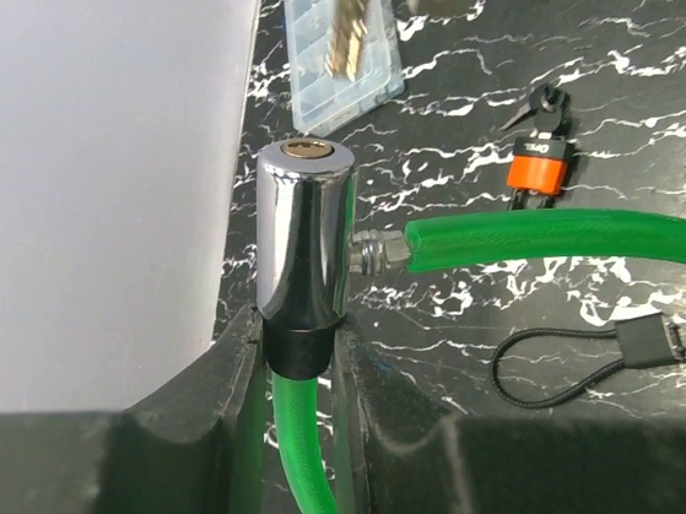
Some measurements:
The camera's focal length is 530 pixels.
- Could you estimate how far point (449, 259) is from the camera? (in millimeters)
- Approximately 126 millimetres.
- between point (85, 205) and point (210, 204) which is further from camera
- Point (210, 204) is further.
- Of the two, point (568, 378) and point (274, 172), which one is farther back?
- Point (568, 378), I'd say.
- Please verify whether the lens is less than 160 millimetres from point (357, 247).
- yes
